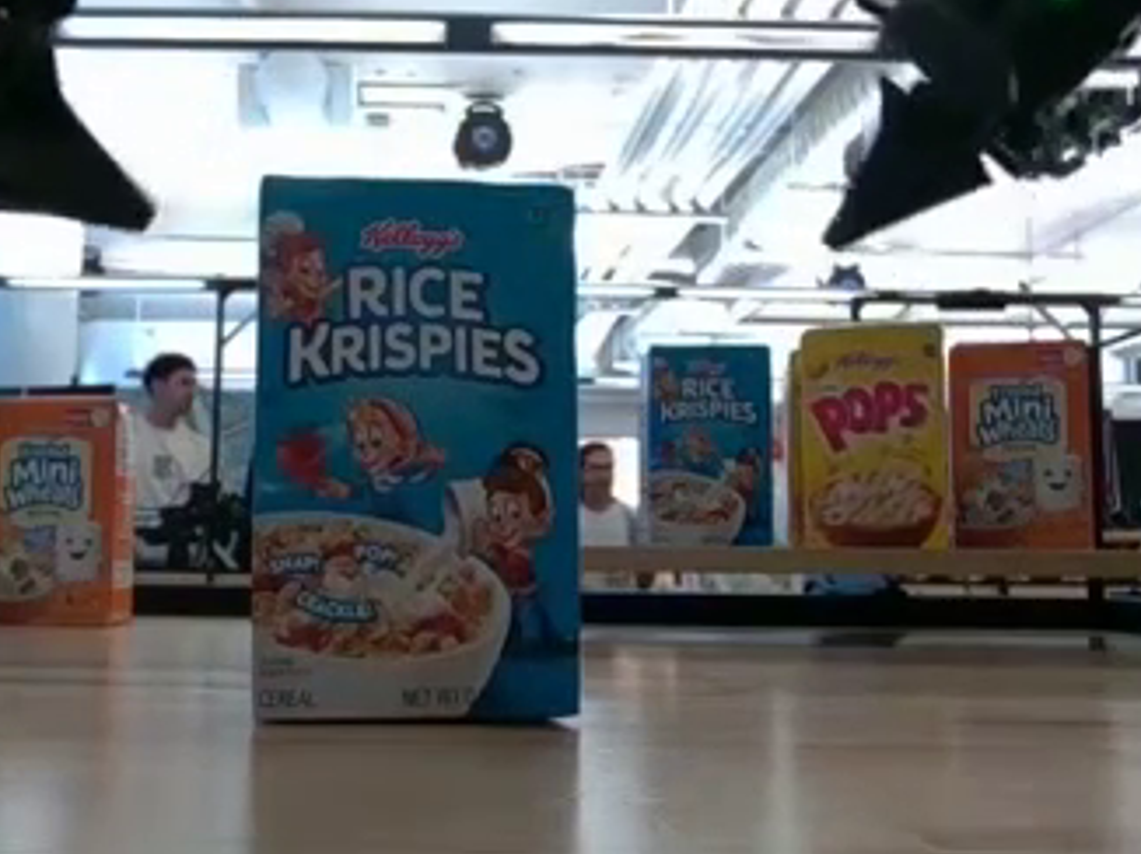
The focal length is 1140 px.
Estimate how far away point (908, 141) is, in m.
0.51
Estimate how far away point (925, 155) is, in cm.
50.9
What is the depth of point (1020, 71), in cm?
42.2
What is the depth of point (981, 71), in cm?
42.5
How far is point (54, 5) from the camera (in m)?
0.50
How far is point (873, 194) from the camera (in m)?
0.52
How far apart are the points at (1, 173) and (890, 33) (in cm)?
34.8
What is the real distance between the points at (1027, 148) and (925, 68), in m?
0.15
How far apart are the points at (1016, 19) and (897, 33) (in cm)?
7.7
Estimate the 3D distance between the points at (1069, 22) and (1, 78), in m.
0.43
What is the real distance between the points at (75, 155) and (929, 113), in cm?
35.7
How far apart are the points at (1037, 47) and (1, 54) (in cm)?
41.7
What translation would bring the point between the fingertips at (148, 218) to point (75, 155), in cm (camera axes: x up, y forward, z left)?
2.1, -1.9, 2.5
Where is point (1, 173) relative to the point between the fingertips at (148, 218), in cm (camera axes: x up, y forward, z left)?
1.1, -3.1, 5.0
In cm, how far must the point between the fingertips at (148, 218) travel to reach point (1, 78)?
7.7
